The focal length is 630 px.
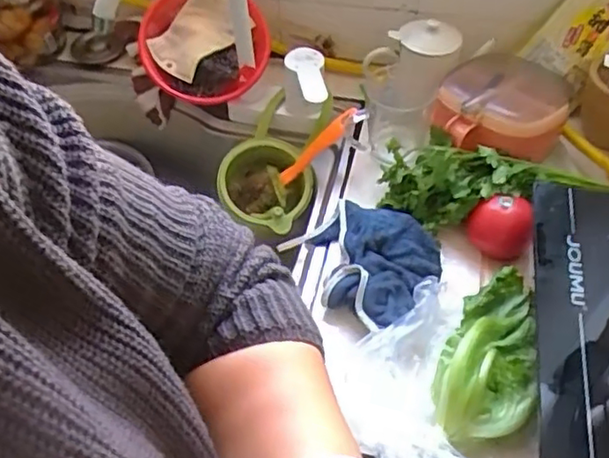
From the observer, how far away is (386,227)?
700 mm

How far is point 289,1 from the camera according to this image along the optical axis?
919mm

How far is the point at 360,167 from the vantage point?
80.6 cm

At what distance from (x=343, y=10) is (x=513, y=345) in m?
0.547

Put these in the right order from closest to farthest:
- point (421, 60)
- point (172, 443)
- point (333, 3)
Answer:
point (172, 443), point (421, 60), point (333, 3)

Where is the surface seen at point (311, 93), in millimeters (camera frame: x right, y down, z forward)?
(8, -171, 798)

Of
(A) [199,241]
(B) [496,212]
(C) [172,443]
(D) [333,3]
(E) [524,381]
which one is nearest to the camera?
(C) [172,443]

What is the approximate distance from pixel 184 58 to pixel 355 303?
45.1 centimetres

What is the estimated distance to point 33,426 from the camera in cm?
18.4

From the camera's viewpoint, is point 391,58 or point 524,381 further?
point 391,58

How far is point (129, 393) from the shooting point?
0.245m

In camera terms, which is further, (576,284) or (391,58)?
(391,58)

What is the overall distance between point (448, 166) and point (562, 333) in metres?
0.220

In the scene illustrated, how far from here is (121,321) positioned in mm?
247

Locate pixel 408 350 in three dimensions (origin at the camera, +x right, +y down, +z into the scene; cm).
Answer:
(10.4, 12.1, 63.0)

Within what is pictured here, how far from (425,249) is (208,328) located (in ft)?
1.413

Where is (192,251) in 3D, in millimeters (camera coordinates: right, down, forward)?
(-55, 11, 310)

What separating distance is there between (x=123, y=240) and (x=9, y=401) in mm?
99

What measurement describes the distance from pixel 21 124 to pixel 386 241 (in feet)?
1.657

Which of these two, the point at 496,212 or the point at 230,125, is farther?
the point at 230,125

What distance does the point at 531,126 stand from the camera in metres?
0.713

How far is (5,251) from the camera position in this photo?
201mm

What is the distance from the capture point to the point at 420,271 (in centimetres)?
68.4
